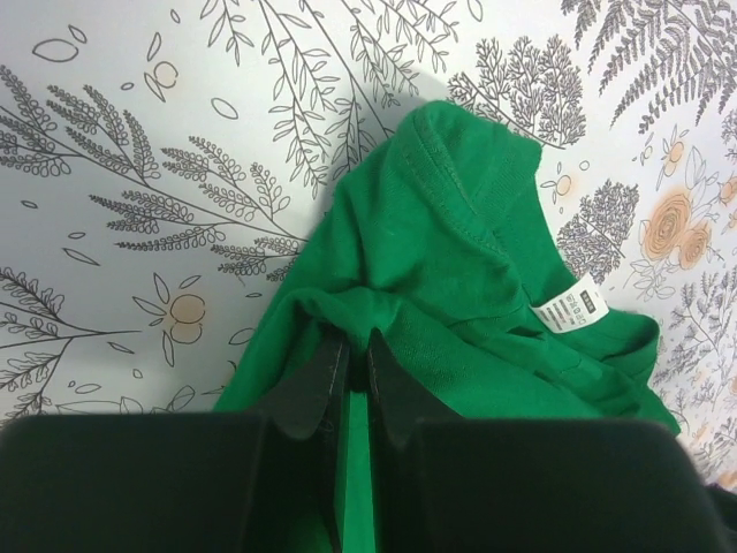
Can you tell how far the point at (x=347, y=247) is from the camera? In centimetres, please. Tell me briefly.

The distance between the lens and the point at (x=347, y=247) is 14.4 cm.

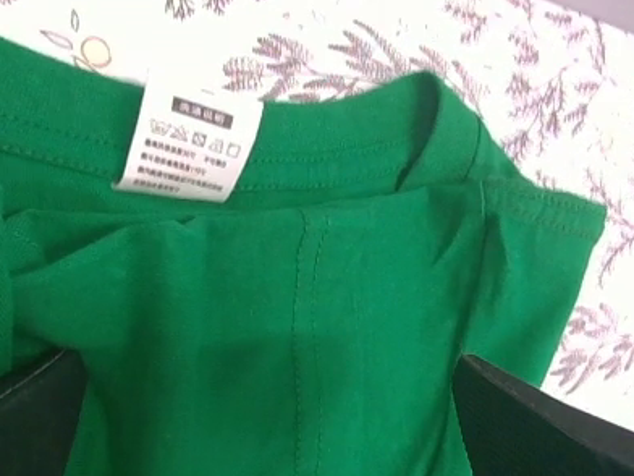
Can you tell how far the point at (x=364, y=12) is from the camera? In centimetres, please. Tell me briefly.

The distance between the lens and the point at (x=364, y=12) is 20.7 cm.

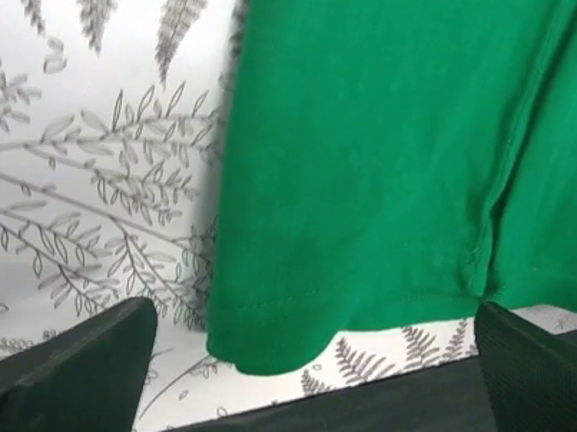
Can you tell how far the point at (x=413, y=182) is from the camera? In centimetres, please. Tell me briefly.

The distance between the lens and the point at (x=413, y=182) is 20.2 cm.

